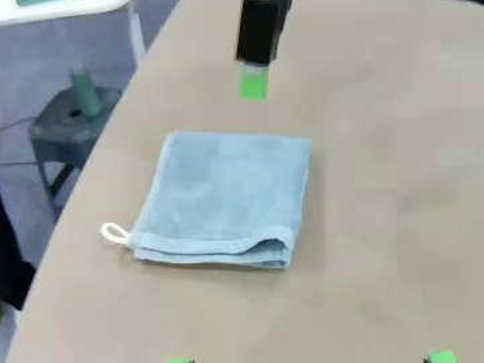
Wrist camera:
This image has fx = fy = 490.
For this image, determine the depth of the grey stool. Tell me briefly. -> 1.272 m or so.
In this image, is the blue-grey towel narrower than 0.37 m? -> yes
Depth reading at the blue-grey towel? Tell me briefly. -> Looks like 0.520 m.
